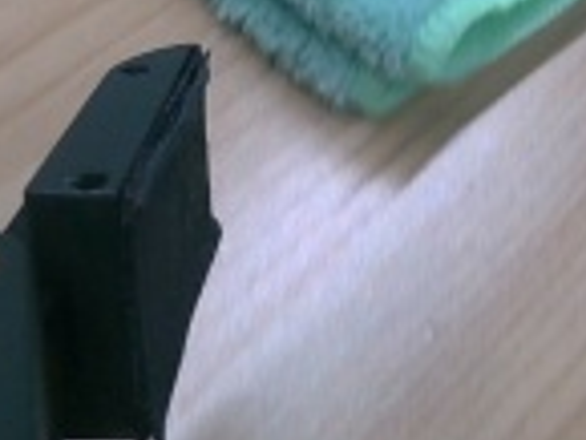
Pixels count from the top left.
Measured in 3D, the distance from point column 353, row 155 to point column 341, row 26 is 1.0 in.
Measured in 3D, the distance from point column 159, row 276 to point column 446, row 413 is 3.3 in.
Checking point column 159, row 276 against point column 353, row 155, the one with less depth is point column 159, row 276.
Point column 414, row 304 lies at a distance from point column 486, row 94 of about 2.0 in.
Measured from the camera, the closer of point column 446, row 413 and point column 486, row 94 is point column 446, row 413.
